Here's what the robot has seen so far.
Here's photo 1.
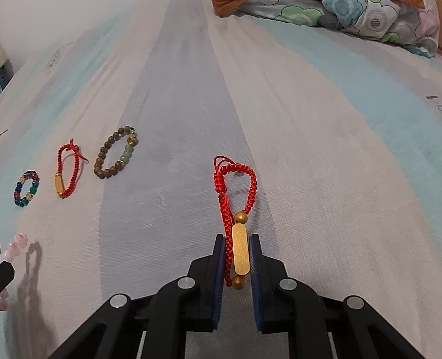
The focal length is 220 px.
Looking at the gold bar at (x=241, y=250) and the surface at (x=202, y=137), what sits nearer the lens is the gold bar at (x=241, y=250).
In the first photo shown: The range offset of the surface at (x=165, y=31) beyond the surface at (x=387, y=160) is 35 centimetres.
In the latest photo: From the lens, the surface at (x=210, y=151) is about 21 centimetres away.
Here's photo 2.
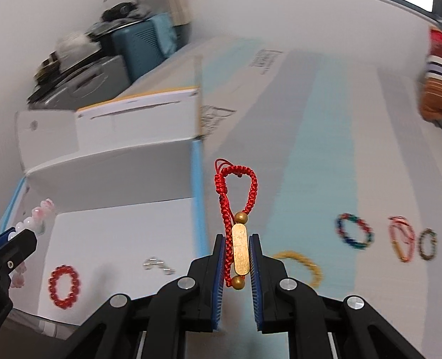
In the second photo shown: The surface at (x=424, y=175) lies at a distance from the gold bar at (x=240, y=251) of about 56 centimetres.
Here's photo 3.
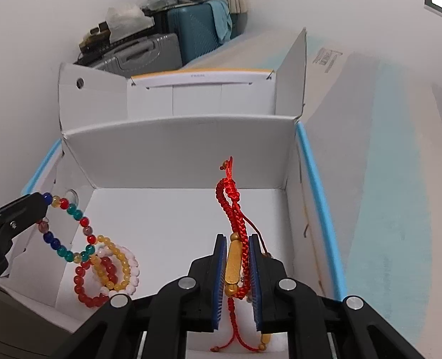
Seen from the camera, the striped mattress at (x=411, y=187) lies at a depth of 29 centimetres.
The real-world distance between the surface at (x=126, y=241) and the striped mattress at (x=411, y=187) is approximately 48 centimetres.
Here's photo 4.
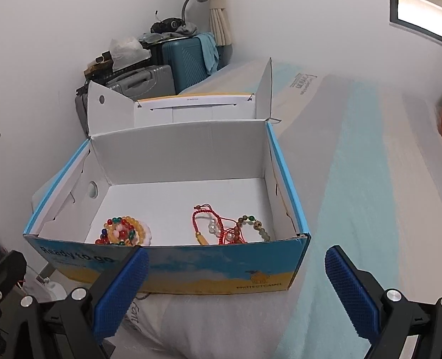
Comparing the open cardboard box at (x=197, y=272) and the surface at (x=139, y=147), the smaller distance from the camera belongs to the open cardboard box at (x=197, y=272).
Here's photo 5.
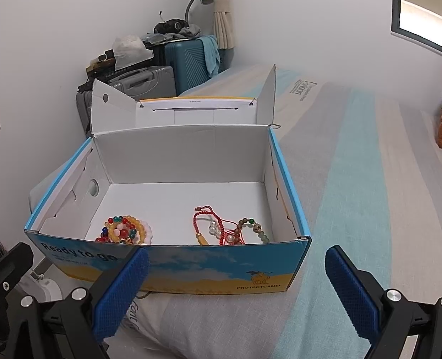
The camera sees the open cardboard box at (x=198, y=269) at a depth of 21 centimetres.
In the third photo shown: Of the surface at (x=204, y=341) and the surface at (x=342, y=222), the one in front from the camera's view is the surface at (x=204, y=341).
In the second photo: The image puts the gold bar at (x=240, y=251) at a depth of 11 centimetres.
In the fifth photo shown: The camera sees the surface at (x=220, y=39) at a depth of 112 centimetres.
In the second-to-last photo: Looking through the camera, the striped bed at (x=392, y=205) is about 32 centimetres away.
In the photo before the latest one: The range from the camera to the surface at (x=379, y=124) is 61 centimetres.
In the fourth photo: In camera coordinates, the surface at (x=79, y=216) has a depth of 32 centimetres.
